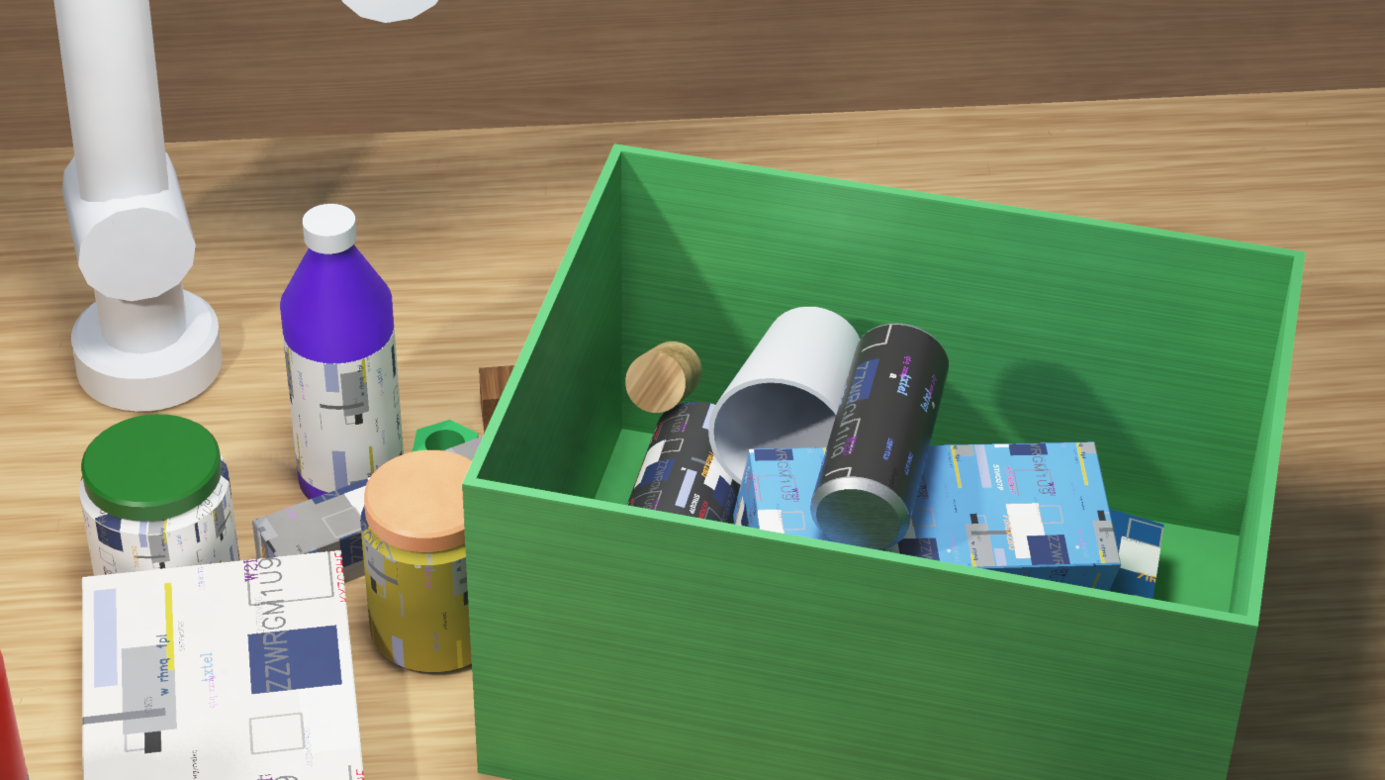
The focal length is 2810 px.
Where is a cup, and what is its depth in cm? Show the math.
Pixel: (781, 409)
Edge pixels: (733, 478), (845, 320)
Span in pixels = √((845 - 733)² + (478 - 320)²) = 194 px
Physical span ≈ 11.5 cm
Depth = focal length · physical span / span in pixels = 2810 · 11.5 / 194 = 166.6 cm
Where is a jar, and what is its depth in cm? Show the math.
Pixel: (417, 560)
Edge pixels: (415, 451), (415, 670)
Span in pixels = 670 - 451 = 219 px
Physical span ≈ 12.7 cm
Depth = focal length · physical span / span in pixels = 2810 · 12.7 / 219 = 163.0 cm
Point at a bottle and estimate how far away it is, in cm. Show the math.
Pixel: (339, 358)
Edge pixels: (285, 355), (395, 344)
Span in pixels = √((395 - 285)² + (355 - 344)²) = 111 px
Physical span ≈ 6.4 cm
Depth = focal length · physical span / span in pixels = 2810 · 6.4 / 111 = 162.0 cm
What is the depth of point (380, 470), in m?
1.586
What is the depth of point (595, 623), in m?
1.463
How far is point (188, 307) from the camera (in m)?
1.813
